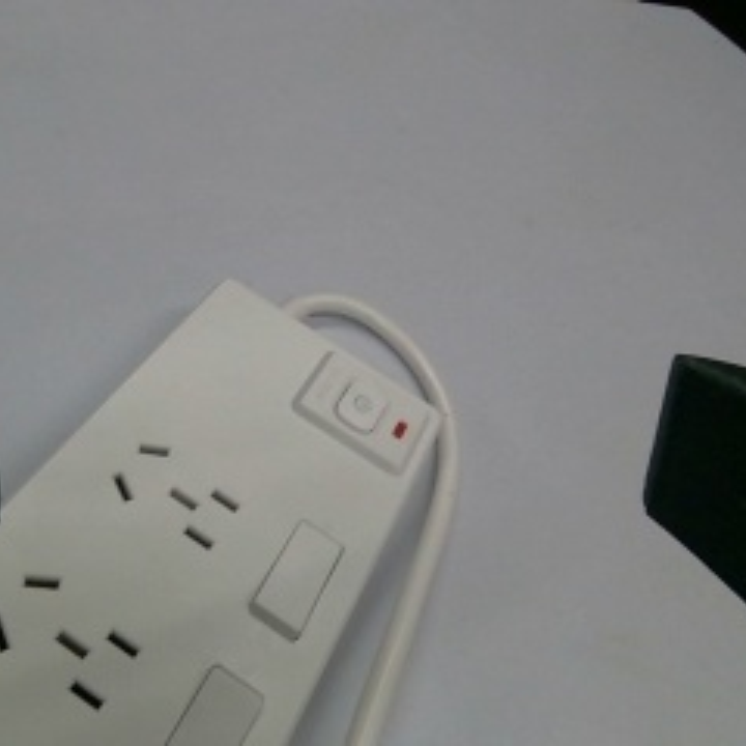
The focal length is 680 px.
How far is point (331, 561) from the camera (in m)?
0.178
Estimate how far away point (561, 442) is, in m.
0.260
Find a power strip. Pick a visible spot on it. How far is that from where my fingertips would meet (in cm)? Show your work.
Where the fingertips would meet: pixel (334, 418), depth ≈ 11.4 cm
Power strip: pixel (138, 629), depth ≈ 15.4 cm
Ahead = object depth − fingertip depth = 15.4 − 11.4 = 4.0 cm
Right of the fingertips ≈ -4.1 cm
Down from the fingertips ≈ 5.1 cm
Distance = √(ahead² + right² + down²) = √(4.0² + (-4.1)² + 5.1²) = 7.7 cm
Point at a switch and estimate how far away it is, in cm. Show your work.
Location: (296, 579)
Edge pixels: (272, 627), (319, 533)
Apparent size = √((319 − 272)² + (627 − 533)²) = 105 px
Physical size ≈ 2.8 cm
Depth = focal length × physical size ÷ apparent size = 680 × 2.8 ÷ 105 = 18.1 cm
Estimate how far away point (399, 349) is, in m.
0.260
